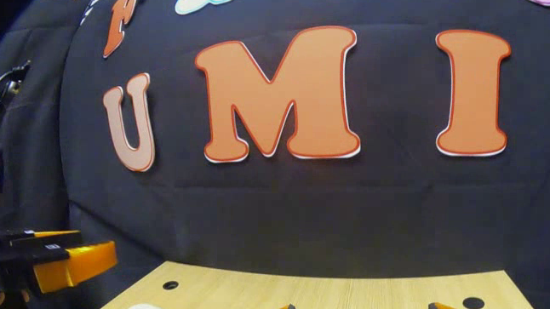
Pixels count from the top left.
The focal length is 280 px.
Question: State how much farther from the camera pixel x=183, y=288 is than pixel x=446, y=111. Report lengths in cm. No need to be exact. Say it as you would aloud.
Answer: twenty-five centimetres

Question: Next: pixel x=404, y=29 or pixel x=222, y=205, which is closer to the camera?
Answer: pixel x=404, y=29

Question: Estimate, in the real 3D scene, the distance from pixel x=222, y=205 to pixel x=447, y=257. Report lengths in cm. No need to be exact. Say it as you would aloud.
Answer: fifty-nine centimetres

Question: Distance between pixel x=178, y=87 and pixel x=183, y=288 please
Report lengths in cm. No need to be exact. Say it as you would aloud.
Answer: sixty-two centimetres

